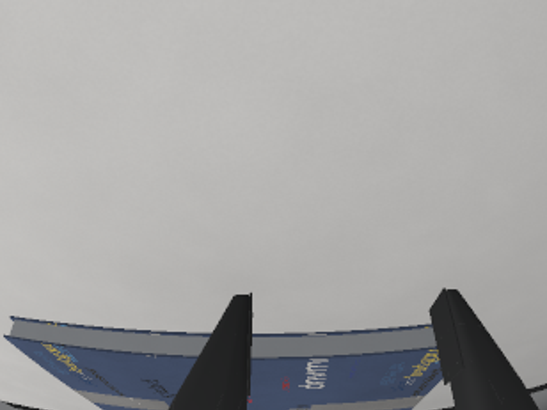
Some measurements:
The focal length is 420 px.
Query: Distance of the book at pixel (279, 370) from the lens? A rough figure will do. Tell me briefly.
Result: It's roughly 15 cm from the lens.
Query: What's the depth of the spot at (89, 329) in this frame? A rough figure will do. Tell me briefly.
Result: Approximately 15 cm.
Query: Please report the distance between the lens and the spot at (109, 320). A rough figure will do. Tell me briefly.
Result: Estimated at 15 cm.
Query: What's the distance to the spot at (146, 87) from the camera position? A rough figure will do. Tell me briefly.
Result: It's roughly 7 cm from the lens.
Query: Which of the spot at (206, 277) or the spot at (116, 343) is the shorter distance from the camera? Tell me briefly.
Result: The spot at (206, 277) is the nearer one.
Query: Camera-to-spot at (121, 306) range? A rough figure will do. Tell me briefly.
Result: The spot at (121, 306) sits about 14 cm away.
